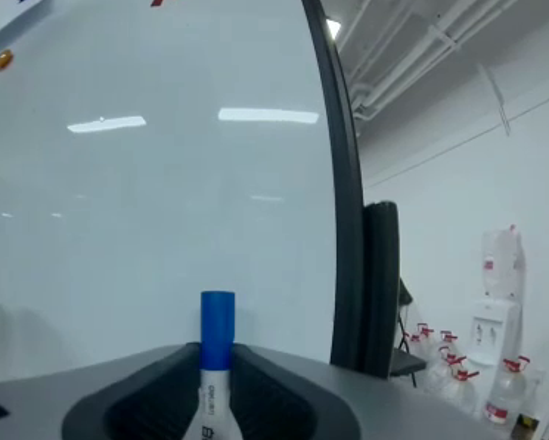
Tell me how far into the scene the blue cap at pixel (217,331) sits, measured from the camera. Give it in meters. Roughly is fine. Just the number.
0.10
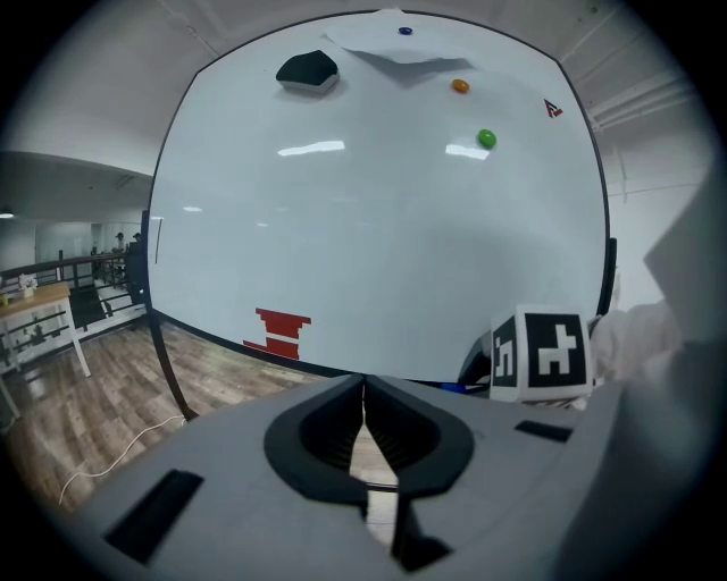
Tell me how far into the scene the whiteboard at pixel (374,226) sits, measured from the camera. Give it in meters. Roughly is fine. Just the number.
0.22
